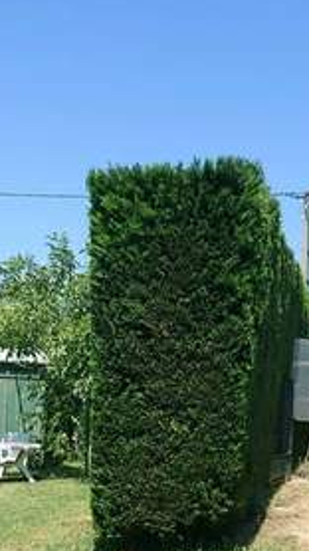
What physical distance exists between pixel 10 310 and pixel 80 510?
6214 millimetres

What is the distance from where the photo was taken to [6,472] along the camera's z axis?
16.7 metres

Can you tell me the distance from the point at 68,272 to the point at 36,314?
1.04 meters

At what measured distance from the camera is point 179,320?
8.00 m

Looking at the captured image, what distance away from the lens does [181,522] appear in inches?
308

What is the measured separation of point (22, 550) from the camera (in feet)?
28.7

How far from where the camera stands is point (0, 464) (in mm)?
15540

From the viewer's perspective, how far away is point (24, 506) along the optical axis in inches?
467

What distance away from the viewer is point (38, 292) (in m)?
17.1

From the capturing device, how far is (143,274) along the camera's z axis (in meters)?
8.13

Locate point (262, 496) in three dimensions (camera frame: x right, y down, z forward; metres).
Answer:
(1.29, 2.66, 10.75)

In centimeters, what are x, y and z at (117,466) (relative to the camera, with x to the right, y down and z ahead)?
(-32, 168, 795)

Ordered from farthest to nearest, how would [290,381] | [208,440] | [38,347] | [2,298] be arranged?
[2,298] > [38,347] > [290,381] > [208,440]

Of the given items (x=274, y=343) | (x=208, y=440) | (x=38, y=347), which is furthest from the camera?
(x=38, y=347)

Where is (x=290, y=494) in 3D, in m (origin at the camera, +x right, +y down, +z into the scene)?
(1.73, 2.80, 11.40)

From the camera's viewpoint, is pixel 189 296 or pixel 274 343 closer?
pixel 189 296

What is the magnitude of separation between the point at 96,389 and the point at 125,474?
32.4 inches

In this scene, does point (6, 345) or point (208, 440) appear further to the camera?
point (6, 345)

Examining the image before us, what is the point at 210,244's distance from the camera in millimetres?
8085

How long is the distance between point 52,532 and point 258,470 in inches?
91.2

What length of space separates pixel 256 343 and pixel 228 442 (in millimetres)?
977

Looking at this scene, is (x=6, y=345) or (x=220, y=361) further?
(x=6, y=345)

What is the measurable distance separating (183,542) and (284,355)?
182 inches
